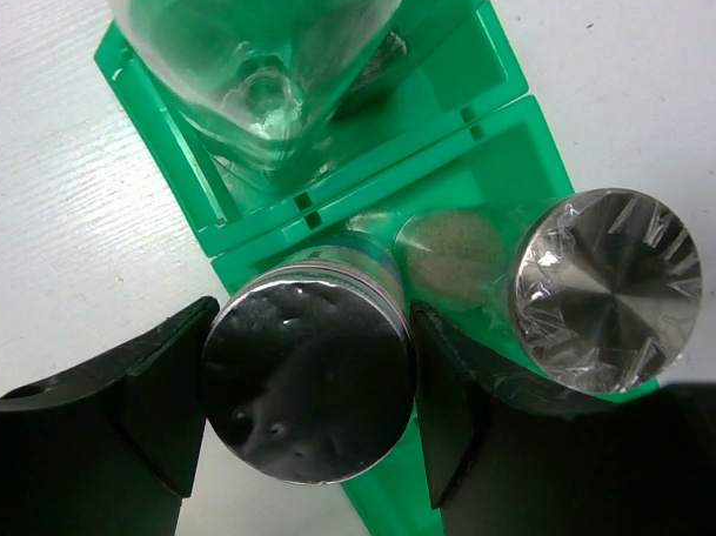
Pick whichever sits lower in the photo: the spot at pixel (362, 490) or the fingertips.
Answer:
The spot at pixel (362, 490).
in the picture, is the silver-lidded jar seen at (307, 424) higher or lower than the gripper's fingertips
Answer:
Lower.
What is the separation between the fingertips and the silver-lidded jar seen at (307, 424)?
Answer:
0.044 meters.
